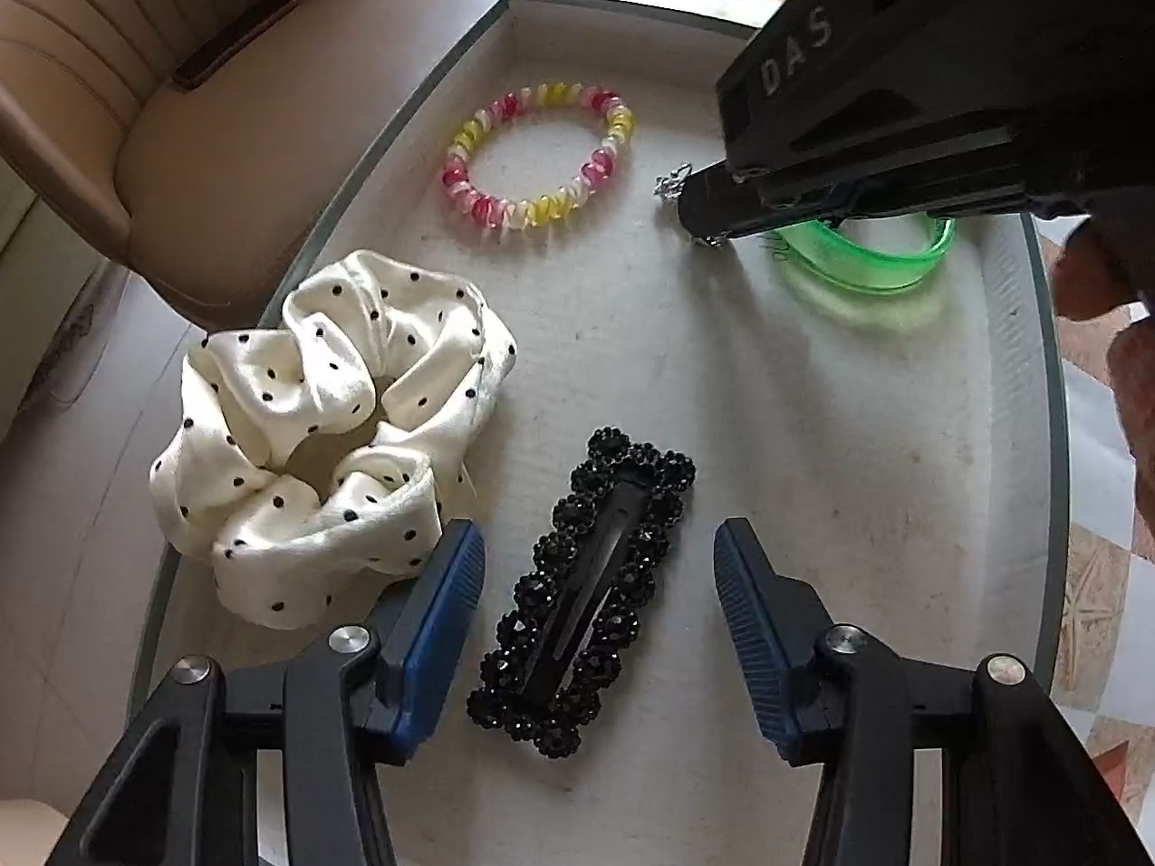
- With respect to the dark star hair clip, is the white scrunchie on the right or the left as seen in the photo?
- left
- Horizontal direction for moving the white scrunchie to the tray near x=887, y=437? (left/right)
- right
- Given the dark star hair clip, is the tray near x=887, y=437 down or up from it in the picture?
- up
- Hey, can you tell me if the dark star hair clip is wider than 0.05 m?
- no
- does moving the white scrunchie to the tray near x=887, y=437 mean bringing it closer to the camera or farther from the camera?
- farther
